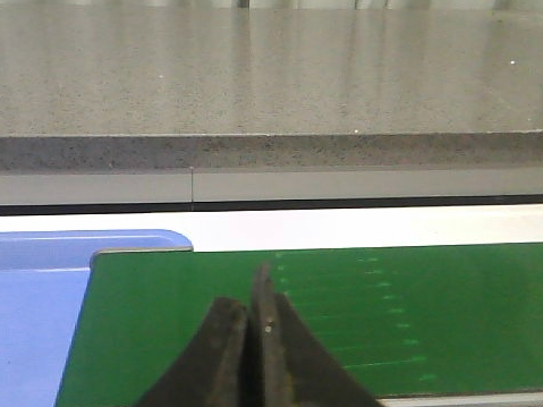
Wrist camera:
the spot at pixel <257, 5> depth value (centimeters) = 116
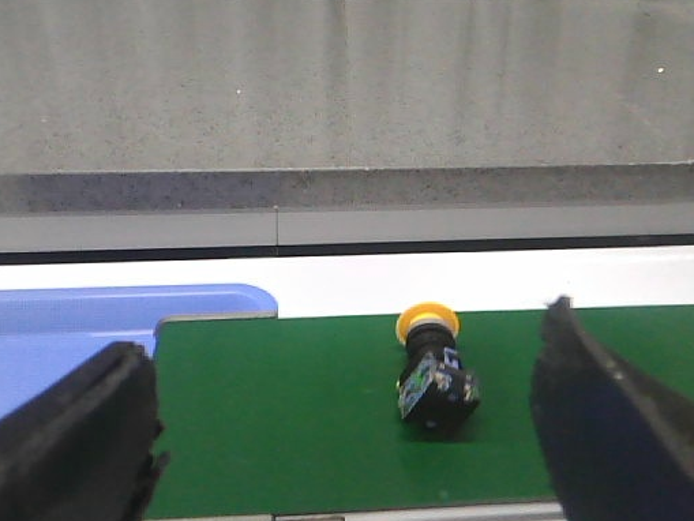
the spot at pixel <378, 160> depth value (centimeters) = 60
